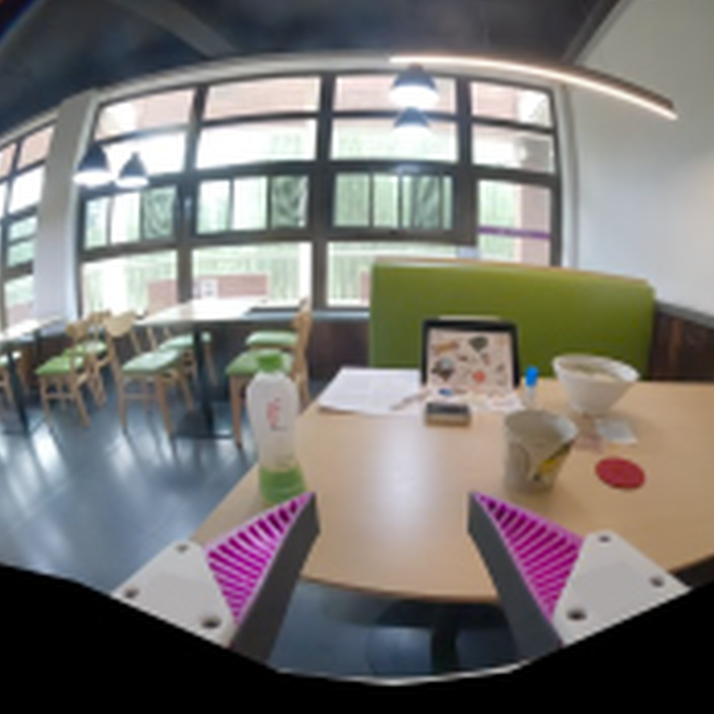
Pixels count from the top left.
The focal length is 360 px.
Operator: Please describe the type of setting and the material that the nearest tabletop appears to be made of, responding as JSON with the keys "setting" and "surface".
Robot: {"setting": "indoor dining area", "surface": "light wood"}
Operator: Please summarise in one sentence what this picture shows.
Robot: A two-fingered gripper with magenta ribbed pads faces a table holding several items, including a cup, a white bowl and papers, with a green bench, chairs and large windows beyond.
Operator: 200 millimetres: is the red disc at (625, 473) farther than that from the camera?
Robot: yes
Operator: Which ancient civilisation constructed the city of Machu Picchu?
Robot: The Inca civilisation
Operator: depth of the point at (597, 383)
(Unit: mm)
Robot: approximately 580 millimetres
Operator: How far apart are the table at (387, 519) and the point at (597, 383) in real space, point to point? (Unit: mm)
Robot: approximately 483 millimetres
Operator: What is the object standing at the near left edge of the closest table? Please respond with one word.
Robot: Bottle
